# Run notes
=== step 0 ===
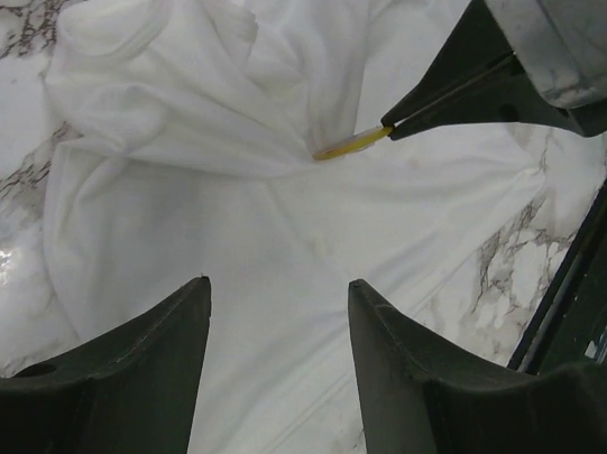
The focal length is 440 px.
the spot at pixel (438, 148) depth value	0.313 metres
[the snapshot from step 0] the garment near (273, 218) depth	0.252 metres
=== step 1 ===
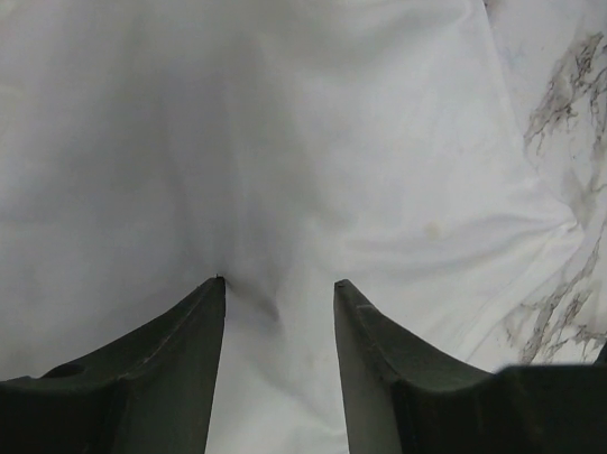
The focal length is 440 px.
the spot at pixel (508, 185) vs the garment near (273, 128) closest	the garment near (273, 128)
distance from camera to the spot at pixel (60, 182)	0.144 metres
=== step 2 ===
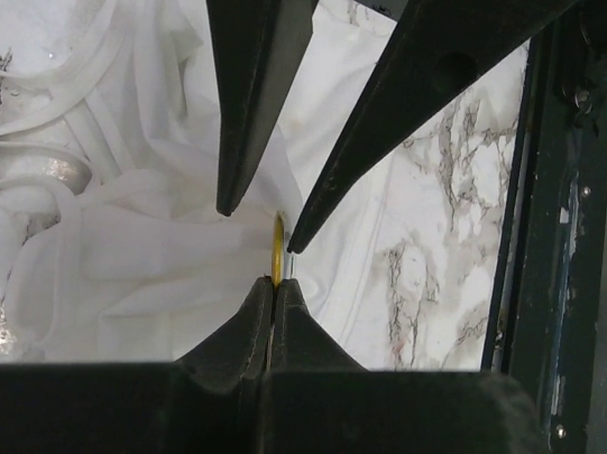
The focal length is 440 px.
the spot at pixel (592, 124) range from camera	0.481 metres
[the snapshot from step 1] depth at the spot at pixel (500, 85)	0.258 metres
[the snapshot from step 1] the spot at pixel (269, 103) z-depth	0.179 metres
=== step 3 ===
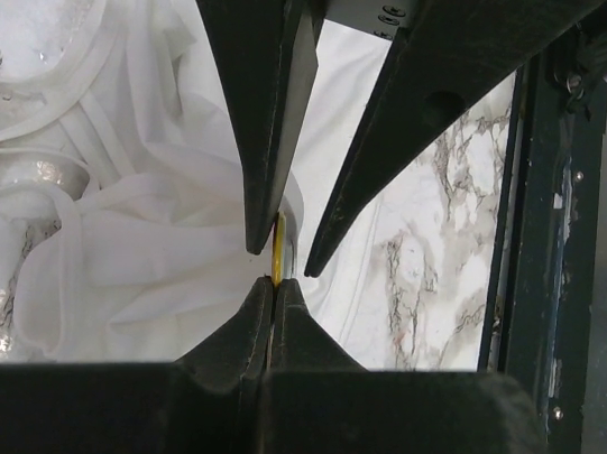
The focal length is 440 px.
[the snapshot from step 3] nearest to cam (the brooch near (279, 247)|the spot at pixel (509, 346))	the brooch near (279, 247)
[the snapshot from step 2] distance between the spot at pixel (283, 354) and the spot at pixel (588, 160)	0.504 metres
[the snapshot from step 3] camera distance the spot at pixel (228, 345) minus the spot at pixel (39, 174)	-0.125 metres
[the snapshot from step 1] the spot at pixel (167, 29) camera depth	0.158 metres
